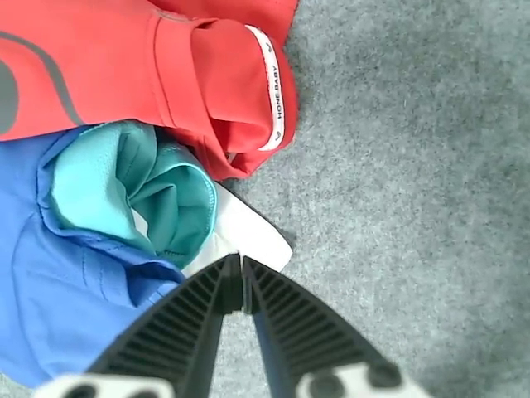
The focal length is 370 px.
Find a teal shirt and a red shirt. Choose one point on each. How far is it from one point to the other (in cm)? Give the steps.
Teal shirt: at (96, 186), depth ≈ 15.4 cm
Red shirt: at (203, 75), depth ≈ 16.6 cm
Offset across the image ≈ 6.5 cm
Depth offset = 16.6 - 15.4 = 1.2 cm
Total distance = √(offset across the image² + depth offset²) = √(6.5² + 1.2²) = 6.6 cm
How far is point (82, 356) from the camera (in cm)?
19.5
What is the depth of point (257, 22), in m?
0.227
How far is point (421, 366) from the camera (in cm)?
25.2
